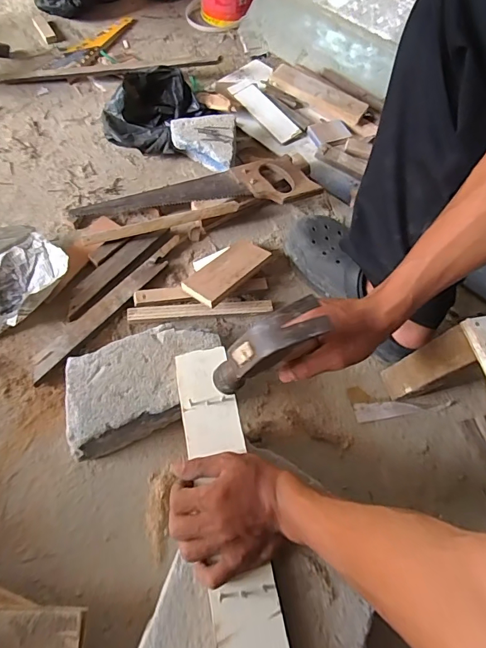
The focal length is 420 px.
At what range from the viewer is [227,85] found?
0.844 metres

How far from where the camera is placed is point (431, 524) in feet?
1.082

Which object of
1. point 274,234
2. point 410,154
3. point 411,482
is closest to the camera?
point 410,154

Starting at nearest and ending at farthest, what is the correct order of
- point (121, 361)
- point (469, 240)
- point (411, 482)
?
1. point (469, 240)
2. point (121, 361)
3. point (411, 482)

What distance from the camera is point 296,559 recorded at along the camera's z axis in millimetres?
518

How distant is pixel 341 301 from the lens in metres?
0.451

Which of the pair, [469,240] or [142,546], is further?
[142,546]

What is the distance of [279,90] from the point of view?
0.838m

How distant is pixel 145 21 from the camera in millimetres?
930

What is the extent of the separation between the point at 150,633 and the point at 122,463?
17.2cm

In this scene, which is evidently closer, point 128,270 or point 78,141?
point 128,270

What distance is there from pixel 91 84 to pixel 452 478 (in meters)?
0.960

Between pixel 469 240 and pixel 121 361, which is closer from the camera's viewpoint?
pixel 469 240

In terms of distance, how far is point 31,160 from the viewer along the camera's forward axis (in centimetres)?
72.6

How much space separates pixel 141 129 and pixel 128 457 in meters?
0.566

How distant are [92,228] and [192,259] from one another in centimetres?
18.6

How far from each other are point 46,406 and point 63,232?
28.7cm

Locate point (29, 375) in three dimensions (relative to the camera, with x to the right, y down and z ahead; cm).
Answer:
(-30.3, 5.7, 60.0)

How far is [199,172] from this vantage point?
2.575 feet

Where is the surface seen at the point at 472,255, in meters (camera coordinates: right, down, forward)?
(0.210, -0.074, 0.403)

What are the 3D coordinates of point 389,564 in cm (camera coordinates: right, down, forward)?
(9.1, 14.3, 32.6)

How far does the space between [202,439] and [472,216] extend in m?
0.365

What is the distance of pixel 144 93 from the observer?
0.748m
